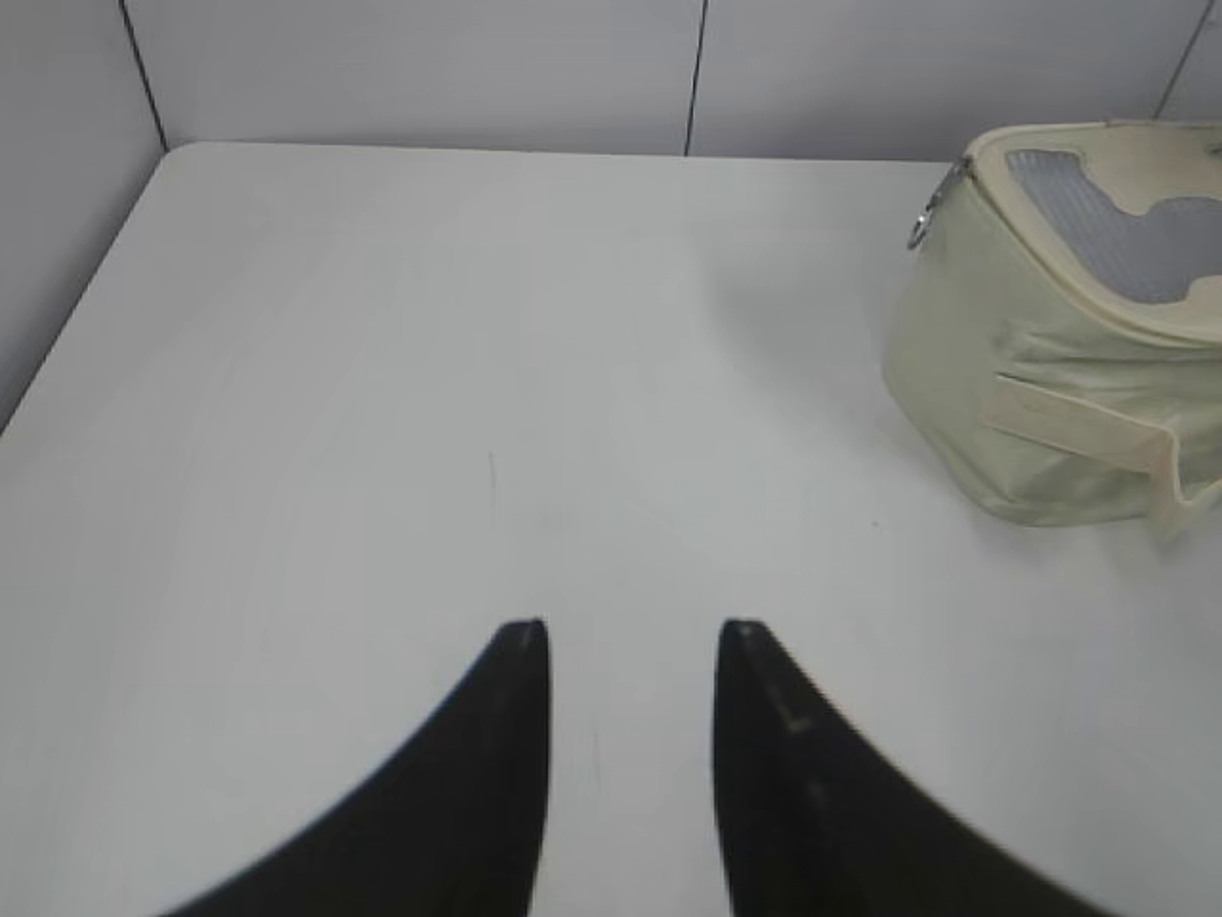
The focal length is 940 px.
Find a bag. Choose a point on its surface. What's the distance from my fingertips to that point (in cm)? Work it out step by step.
Where the fingertips would meet: at (632, 705), depth ≈ 12.0 cm
Bag: at (1041, 365), depth ≈ 41.3 cm
Forward = object depth - fingertip depth = 41.3 - 12.0 = 29.3 cm
Right of the fingertips ≈ 18.5 cm
Down from the fingertips ≈ -6.2 cm
Total distance = √(forward² + right² + down²) = √(29.3² + 18.5² + (-6.2)²) = 35.2 cm
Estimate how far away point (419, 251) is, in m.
0.609
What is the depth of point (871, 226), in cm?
65.8
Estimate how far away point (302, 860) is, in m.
0.069
